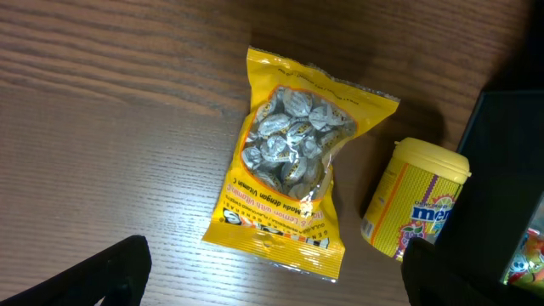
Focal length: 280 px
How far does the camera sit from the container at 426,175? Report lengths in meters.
roughly 0.202 meters
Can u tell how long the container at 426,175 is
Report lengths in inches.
roughly 3.6 inches
